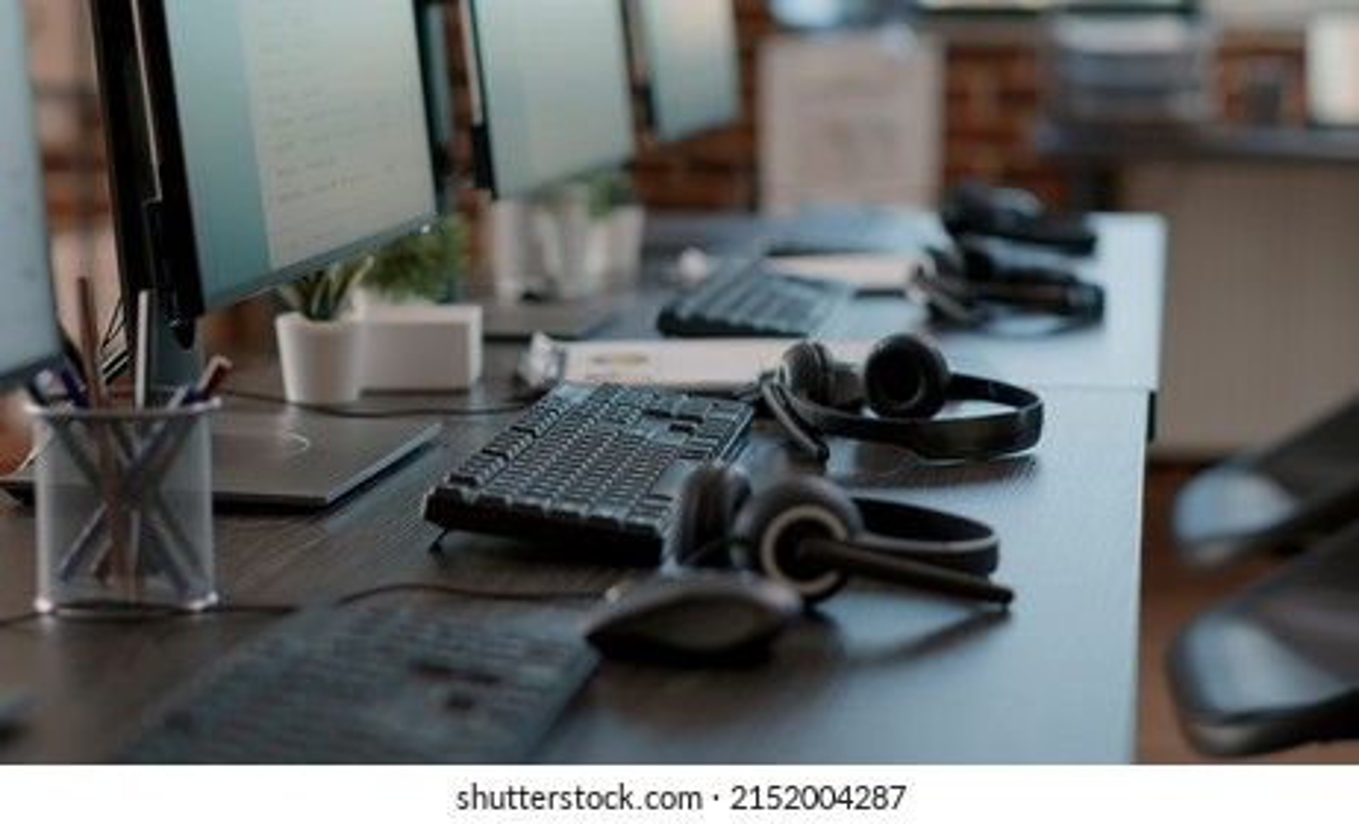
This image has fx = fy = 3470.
(1) How far away from the viewer does the black keyboard at column 372, row 695 sit (m)? Return JSON.
Solution: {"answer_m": 1.78}
(2) How far away from the viewer does the headset ear cup at column 789, row 528 sit (m)? Return JSON.
Solution: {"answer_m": 1.98}
(3) How far away from the viewer does the black headset at column 830, row 537 sit (m)? Return JSON.
Solution: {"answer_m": 1.98}
(4) How far away from the viewer does the second black keyboard at column 589, row 469 sit (m)? Return JSON.
Solution: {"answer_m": 2.22}
(5) How far away from the viewer does the surface at column 760, row 707 sit (m)? Return JSON.
Solution: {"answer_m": 1.82}
(6) How far away from the viewer does the surface at column 1251, row 637 sit (m)? Return JSON.
Solution: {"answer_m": 2.80}
